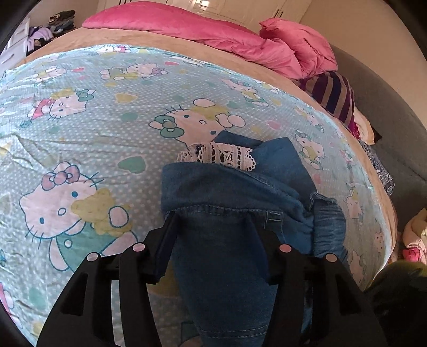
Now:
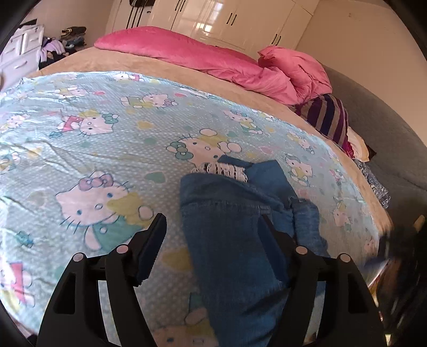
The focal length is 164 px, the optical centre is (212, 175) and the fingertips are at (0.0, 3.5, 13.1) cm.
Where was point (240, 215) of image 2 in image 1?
[241, 224]
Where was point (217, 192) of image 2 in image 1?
[212, 191]
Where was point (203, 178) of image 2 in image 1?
[192, 170]
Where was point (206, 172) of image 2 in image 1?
[198, 159]
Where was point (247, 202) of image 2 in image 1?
[252, 204]
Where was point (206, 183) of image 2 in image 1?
[197, 177]
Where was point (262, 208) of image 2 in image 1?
[272, 213]
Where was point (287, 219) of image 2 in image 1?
[305, 230]
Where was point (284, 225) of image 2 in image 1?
[300, 238]
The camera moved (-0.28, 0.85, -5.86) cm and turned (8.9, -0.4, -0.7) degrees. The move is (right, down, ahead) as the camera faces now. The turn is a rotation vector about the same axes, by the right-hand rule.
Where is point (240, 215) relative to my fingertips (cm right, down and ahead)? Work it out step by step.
Match in image 1: (241, 224)
Lens distortion: small
Without the rotation = (241, 224) rotated by (-8.9, 0.4, 0.7) degrees = (243, 254)
Shift in y = 254 - 215 = 39 px
Pixels from centre = 254 - 175 = 79 px
Depth = (focal length * move down - pixels from centre * move ahead) / shift = (164 * 0.85 - 79 * (-5.86)) / 39 = (139.4 - (-462.94)) / 39 = 602.34 / 39 = 15.4 cm
Right of the camera ≈ 2.7 cm
Down from the camera ≈ 3.9 cm
From the fingertips = (right, down, depth) - fingertips = (2.7, 3.9, 15.4) - (0.0, 3.5, 13.1) = (2.7, 0.4, 2.3) cm
Would closing now pinch that exact spot? no
